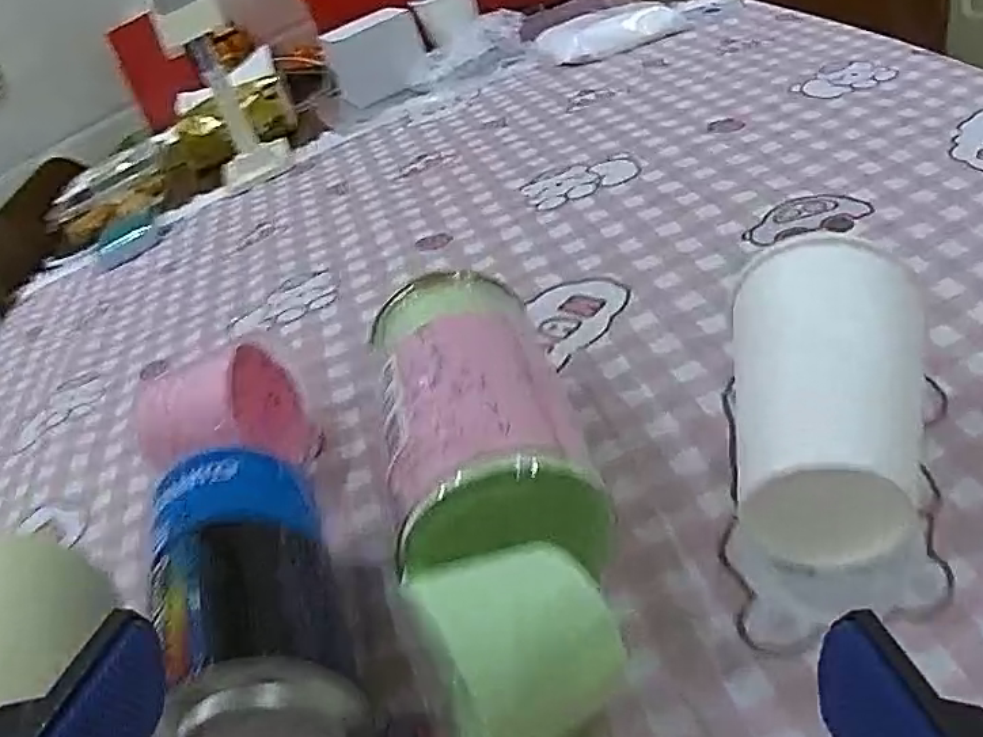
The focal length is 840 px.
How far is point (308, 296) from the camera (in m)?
0.522
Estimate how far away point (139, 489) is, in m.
0.404
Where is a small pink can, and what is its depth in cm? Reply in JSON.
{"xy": [238, 399], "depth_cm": 33.4}
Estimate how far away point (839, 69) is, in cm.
55.5
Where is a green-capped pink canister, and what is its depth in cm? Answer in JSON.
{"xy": [488, 460], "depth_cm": 22.9}
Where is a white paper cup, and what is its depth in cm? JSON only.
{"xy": [827, 319], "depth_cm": 23.5}
